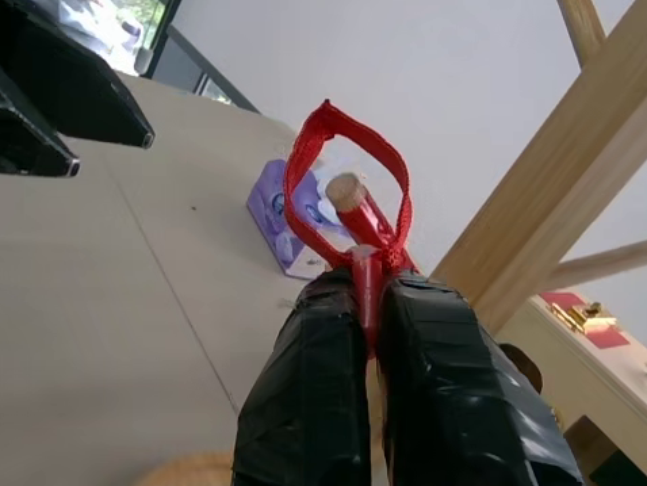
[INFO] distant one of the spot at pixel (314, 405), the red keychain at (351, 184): red keychain at (351, 184)
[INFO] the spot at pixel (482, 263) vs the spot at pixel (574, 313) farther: spot at pixel (574, 313)
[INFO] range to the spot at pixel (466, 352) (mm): 67
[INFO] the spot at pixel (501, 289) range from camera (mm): 156
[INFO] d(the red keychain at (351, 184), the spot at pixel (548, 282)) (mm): 99
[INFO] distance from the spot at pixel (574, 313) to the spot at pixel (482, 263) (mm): 250
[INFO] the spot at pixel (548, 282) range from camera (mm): 166
